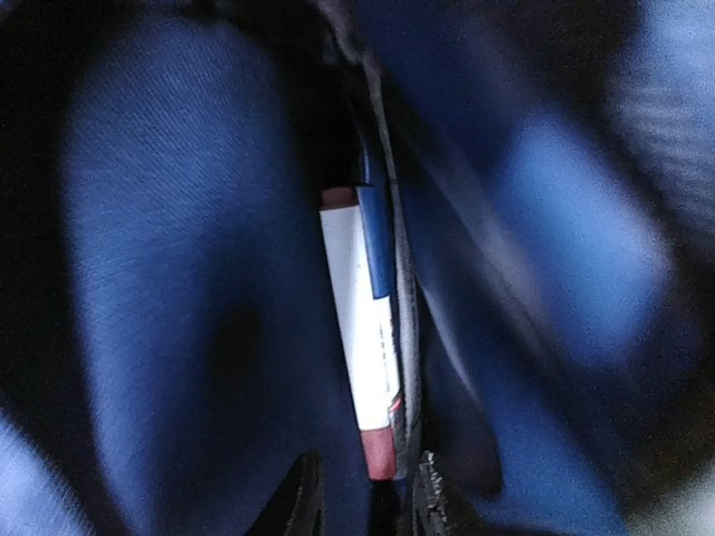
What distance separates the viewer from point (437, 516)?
0.066 metres

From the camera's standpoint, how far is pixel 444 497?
0.068m

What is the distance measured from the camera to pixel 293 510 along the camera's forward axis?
0.064 meters
